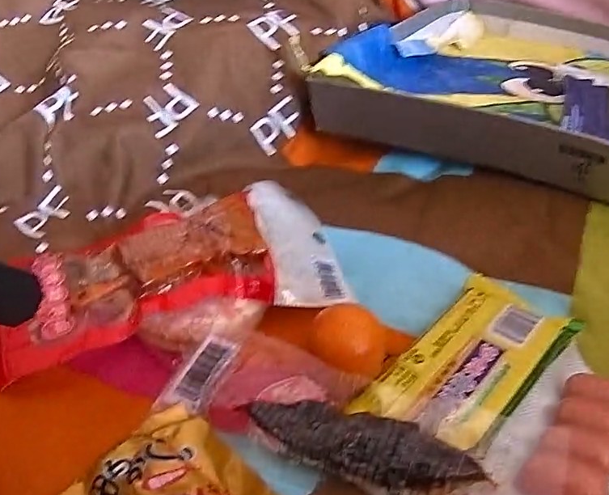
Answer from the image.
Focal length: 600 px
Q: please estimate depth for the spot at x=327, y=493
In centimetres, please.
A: The camera is 17.8 centimetres from the spot at x=327, y=493.
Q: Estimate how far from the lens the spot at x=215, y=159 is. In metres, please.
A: Depth: 0.356 metres.
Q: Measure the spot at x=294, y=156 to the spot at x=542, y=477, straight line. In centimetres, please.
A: Approximately 25.2 centimetres.
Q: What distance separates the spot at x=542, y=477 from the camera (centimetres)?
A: Around 18.6 centimetres.
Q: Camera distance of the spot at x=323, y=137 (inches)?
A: Depth: 15.1 inches.
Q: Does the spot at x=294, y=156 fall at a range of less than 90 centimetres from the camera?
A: Yep.
